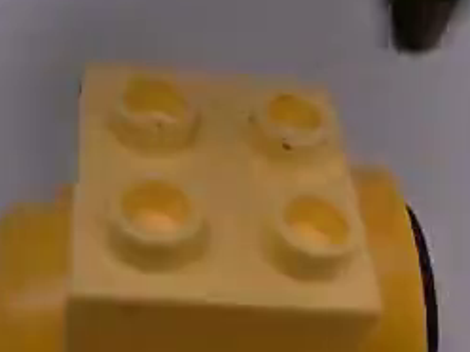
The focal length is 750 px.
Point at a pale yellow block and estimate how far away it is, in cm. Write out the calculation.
Pixel: (209, 224)
Edges: (73, 229), (366, 237)
Apparent span = sqrt((366 - 73)**2 + (237 - 229)**2) = 293 px
Actual span ~ 3.0 cm
Depth = focal length * actual span / apparent span = 750 * 3.0 / 293 = 7.7 cm
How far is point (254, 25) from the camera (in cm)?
17.8
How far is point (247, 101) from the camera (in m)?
0.09
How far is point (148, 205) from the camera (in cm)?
7.7
